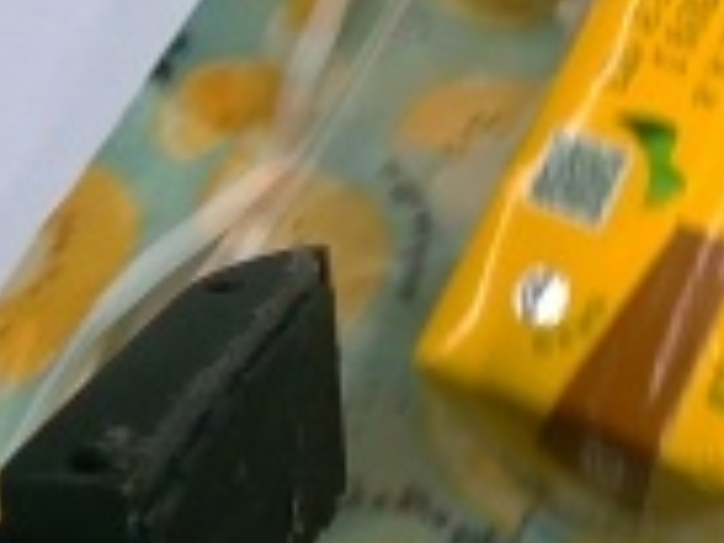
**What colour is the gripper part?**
Black

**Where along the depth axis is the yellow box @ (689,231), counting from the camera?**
~12.1 centimeters

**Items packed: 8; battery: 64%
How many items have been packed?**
8 items

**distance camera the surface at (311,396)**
~9.4 centimeters

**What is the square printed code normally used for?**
It is scanned to read information or open a link.

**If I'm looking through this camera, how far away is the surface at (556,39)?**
~24.4 centimeters

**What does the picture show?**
A blurry close-up of a dark gripper part beside a shiny printed package, over a surface patterned with round fruit-like shapes.

